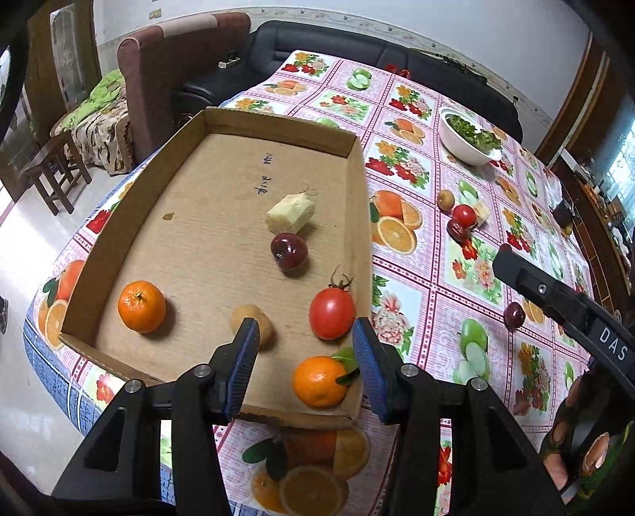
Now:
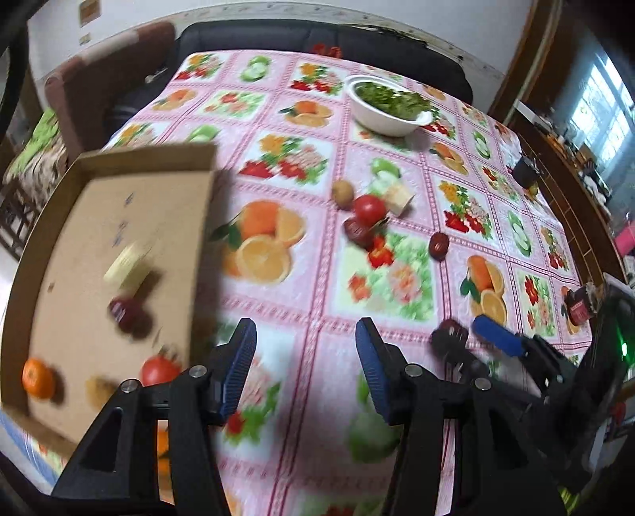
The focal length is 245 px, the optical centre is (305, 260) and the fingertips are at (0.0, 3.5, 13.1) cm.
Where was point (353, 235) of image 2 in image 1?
[456, 232]
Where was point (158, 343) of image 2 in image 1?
[323, 282]
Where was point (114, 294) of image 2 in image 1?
[271, 234]
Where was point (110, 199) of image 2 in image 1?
[243, 154]
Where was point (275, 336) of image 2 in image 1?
[408, 292]
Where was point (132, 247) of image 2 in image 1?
[303, 195]
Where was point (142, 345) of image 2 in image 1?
[301, 282]
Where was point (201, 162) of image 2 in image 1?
[337, 147]
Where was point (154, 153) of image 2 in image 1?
[297, 125]
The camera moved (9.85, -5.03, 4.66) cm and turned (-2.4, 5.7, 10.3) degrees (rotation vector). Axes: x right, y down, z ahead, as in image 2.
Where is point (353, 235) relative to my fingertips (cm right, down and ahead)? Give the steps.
In image 1: (456, 232)
Lens distortion: too large to triangulate
Estimated depth ≈ 21.4 cm
Right of the camera = (x - centre x) · depth / focal length = (353 - 305) · 21.4 / 245 = 4.2 cm
Down from the camera = (y - centre y) · depth / focal length = (235 - 260) · 21.4 / 245 = -2.2 cm
Offset = (right, down, depth) - fingertips = (4.2, -2.2, 21.4) - (0.0, 3.5, 13.1) = (4.2, -5.7, 8.3) cm
Is that point where the fingertips would close? no
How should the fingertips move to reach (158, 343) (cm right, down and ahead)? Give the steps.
In image 1: (323, 282)
Lens distortion: too large to triangulate
Estimated depth ≈ 14.8 cm
Right of the camera ≈ -10.7 cm
Down from the camera ≈ 6.0 cm
Offset = (right, down, depth) - fingertips = (-10.7, 6.0, 14.8) - (0.0, 3.5, 13.1) = (-10.7, 2.5, 1.7) cm
Is that point where the fingertips would close? no
